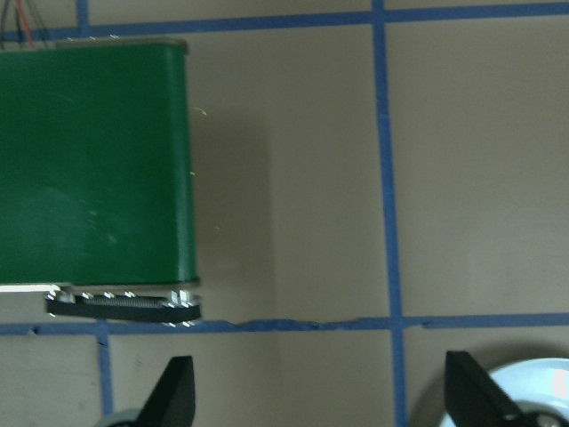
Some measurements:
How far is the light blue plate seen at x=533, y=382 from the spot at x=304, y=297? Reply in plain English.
Close to 19.7 centimeters.
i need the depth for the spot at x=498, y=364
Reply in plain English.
The depth is 34.3 centimeters.
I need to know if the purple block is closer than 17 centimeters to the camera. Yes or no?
I don't see the purple block anywhere in the frame.
